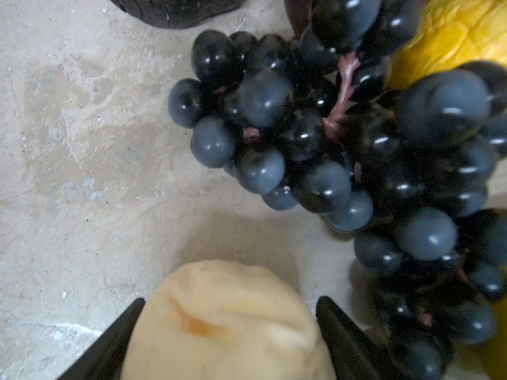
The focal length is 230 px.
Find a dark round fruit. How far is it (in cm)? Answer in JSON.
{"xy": [444, 105], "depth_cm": 5.4}
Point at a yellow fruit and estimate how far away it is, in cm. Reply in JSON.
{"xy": [489, 21], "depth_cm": 8.1}
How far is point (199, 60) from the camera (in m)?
0.09
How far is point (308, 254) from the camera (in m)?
0.12
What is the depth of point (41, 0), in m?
0.13
